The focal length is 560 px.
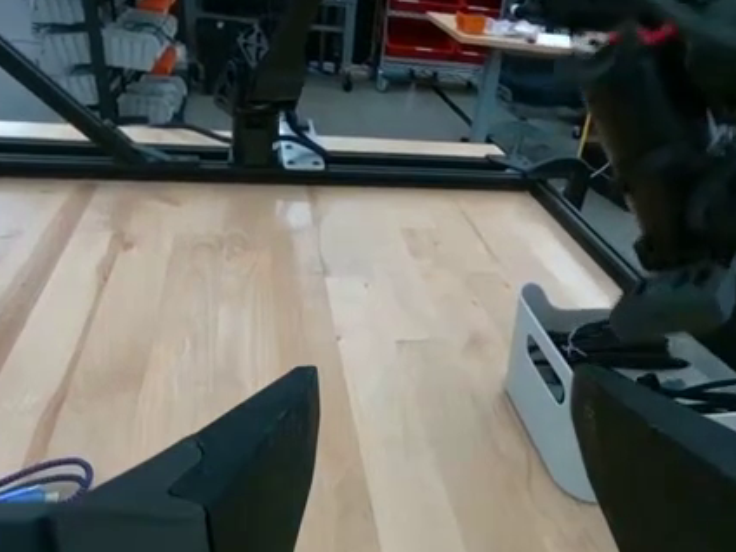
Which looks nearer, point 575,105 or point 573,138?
point 575,105

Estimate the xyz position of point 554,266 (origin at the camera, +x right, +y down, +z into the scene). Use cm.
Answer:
(19.6, -1.0, 57.7)

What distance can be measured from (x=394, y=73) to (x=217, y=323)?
3.677m

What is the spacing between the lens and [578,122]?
3569 mm

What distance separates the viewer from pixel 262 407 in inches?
3.30

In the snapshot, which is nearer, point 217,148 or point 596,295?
point 596,295

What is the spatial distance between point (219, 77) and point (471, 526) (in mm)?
545

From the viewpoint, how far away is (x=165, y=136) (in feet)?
2.432

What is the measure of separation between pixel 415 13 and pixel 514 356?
11.698 feet

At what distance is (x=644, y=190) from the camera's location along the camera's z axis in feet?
1.020

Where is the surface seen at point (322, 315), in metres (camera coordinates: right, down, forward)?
(-0.038, 0.033, 0.466)

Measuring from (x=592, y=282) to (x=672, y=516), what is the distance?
0.522 metres

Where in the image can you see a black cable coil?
(721, 393)

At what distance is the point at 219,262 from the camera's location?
51.8 centimetres

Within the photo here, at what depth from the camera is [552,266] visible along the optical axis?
576 millimetres

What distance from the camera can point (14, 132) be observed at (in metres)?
0.721

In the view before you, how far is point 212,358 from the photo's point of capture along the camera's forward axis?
0.409 meters

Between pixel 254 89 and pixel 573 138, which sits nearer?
pixel 254 89
